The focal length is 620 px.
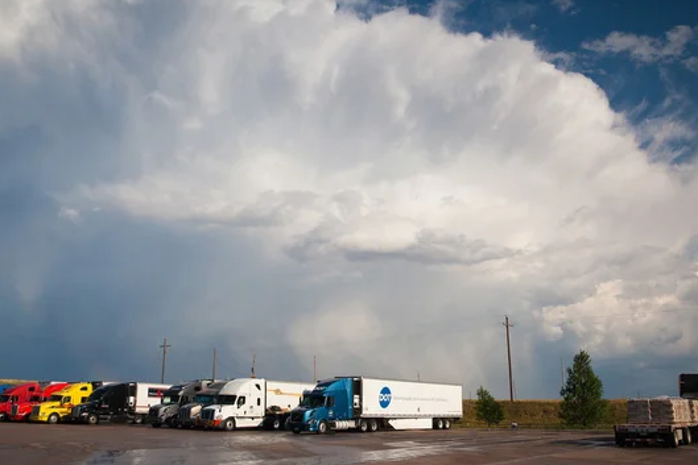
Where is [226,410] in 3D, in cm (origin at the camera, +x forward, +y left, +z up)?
(4241, 839, -1221)

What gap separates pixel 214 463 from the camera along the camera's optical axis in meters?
20.9

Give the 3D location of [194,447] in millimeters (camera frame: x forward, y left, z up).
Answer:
(27186, 6768, -9454)

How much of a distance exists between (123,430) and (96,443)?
43.2 ft

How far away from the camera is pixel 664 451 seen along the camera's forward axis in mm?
28140

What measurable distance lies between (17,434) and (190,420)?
12491mm

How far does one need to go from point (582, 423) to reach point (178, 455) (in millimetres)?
43880

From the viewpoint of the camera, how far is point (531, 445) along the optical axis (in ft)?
102

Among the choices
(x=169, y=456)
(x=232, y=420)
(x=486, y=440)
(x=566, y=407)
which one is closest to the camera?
(x=169, y=456)

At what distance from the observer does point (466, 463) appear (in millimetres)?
22237

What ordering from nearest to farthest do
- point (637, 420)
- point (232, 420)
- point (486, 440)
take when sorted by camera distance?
point (637, 420)
point (486, 440)
point (232, 420)

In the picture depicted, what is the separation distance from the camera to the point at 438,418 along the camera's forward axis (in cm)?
5073

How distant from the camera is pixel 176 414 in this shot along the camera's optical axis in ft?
150

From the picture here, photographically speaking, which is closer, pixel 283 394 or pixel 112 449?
pixel 112 449

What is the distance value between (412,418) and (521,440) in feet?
42.9

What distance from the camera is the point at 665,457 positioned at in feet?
81.0

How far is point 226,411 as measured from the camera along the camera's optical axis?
42378 mm

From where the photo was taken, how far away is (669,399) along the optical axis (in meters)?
30.0

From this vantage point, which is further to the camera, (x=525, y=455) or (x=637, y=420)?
(x=637, y=420)

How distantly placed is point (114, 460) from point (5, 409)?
3354 cm

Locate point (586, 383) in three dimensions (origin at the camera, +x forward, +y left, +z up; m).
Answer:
(57.19, -21.80, -13.99)

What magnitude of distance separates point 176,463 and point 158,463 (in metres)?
0.58

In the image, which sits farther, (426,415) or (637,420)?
(426,415)
